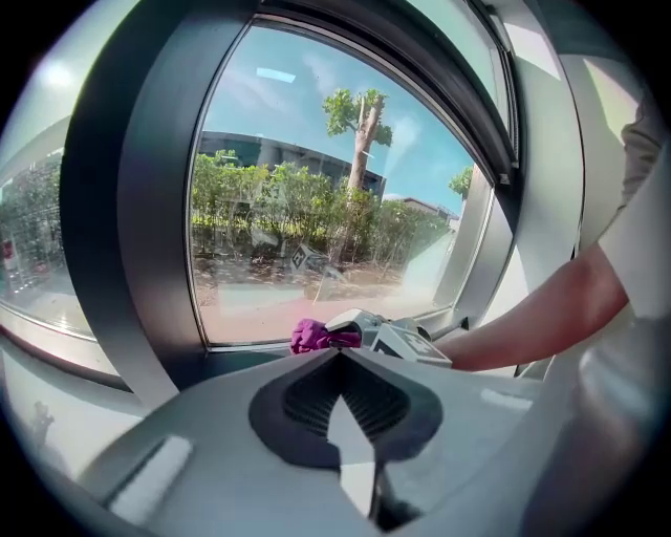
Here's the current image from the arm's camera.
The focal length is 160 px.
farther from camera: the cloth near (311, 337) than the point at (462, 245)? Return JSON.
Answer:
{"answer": false}
